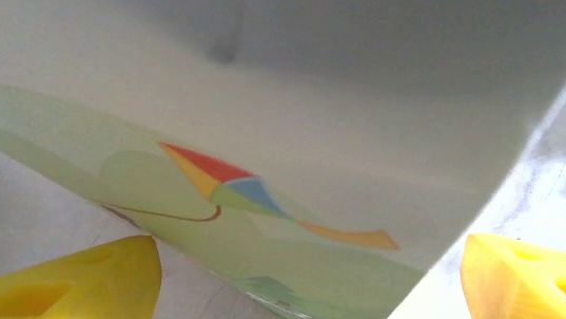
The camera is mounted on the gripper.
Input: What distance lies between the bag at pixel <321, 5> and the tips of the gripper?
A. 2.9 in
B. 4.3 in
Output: A
